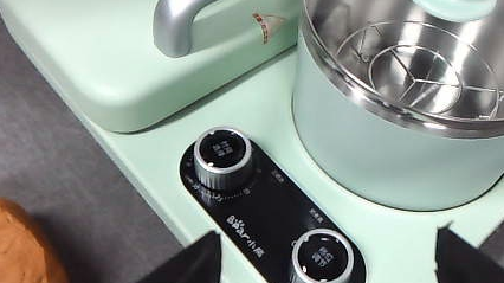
Prompt: With the camera looking straight north, which compass direction, west or east, leads from the lid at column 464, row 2 toward the potato?
1. west 2. east
Response: 1

Prompt: If a spotlight crossed the photo starting at the left edge, would it light the lid before or after lighting the centre?
1. before 2. after
Response: 2

Prompt: If you convert top-origin pixel y to y-up coordinates using y' = height - y, which has the larger y', the potato or the lid?
1. the potato 2. the lid
Response: 2

Prompt: Is nudging the potato to the right in the camera frame the way to close the gap between it and the gripper?
1. yes 2. no
Response: 1

